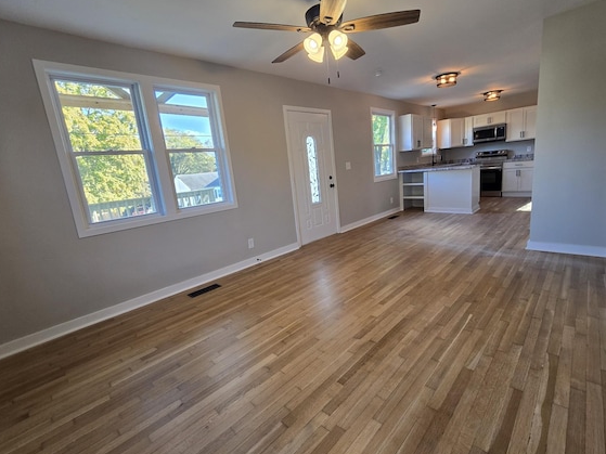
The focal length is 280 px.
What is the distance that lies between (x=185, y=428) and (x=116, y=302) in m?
1.87

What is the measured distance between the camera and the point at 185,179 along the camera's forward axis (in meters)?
3.33

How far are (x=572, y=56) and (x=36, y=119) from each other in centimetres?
507

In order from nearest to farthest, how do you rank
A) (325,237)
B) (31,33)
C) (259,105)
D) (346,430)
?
(346,430) < (31,33) < (259,105) < (325,237)

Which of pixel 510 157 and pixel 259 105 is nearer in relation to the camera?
pixel 259 105

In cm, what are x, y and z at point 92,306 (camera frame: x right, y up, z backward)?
(-201, -76, -274)

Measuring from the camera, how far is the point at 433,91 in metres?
5.78

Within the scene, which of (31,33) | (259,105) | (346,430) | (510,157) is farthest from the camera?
(510,157)

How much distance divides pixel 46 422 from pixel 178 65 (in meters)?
3.25

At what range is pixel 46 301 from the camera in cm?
252

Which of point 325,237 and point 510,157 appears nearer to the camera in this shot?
point 325,237

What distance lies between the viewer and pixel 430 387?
156 centimetres

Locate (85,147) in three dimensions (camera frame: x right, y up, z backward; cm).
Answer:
(-202, 74, -267)

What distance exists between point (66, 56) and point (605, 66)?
501 centimetres

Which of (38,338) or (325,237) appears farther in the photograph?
(325,237)

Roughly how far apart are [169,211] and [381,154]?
4700 millimetres

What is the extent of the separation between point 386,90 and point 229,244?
4.30 m

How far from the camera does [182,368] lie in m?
1.98

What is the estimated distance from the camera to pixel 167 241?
3.17 m

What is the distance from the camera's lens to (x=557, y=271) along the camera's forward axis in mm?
2775

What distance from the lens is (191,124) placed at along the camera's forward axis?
3.33 metres

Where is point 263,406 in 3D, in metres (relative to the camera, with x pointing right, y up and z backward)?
(-0.22, -1.01, -1.57)

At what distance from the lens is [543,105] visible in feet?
9.77
